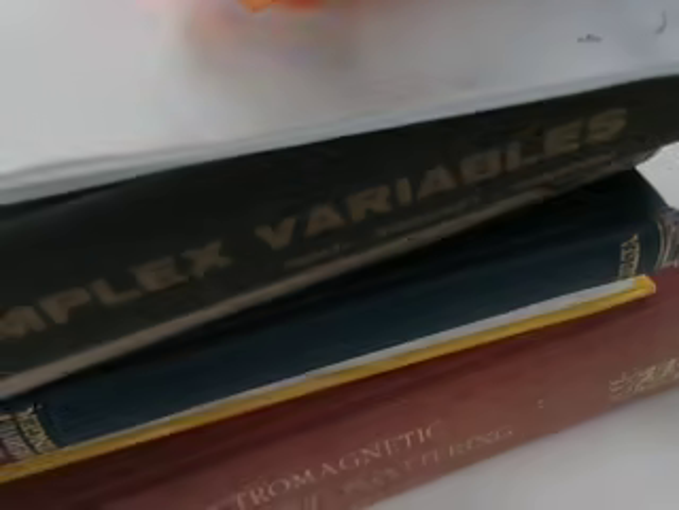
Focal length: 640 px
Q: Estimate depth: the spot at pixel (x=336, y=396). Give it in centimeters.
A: 17 centimeters.
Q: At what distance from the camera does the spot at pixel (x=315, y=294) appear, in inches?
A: 6 inches.
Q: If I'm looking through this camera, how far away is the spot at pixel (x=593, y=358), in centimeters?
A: 19 centimeters.
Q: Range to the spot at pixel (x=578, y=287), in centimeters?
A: 15 centimeters.
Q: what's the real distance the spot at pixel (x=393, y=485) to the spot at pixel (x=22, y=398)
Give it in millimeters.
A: 110 millimeters.
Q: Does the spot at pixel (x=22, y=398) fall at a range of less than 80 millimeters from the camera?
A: No.
